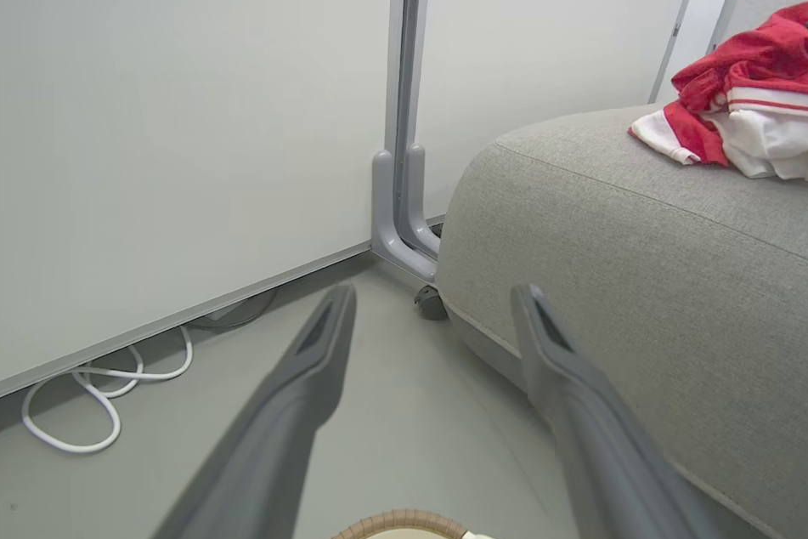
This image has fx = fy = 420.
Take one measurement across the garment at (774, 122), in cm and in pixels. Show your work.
Actual span ~ 13.1 cm
Edges: (747, 31), (791, 178)
Span in the image = sqrt((791 - 747)**2 + (178 - 31)**2) = 153 px
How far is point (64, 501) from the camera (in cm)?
40.6
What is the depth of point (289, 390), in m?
0.075
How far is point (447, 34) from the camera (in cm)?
67.3
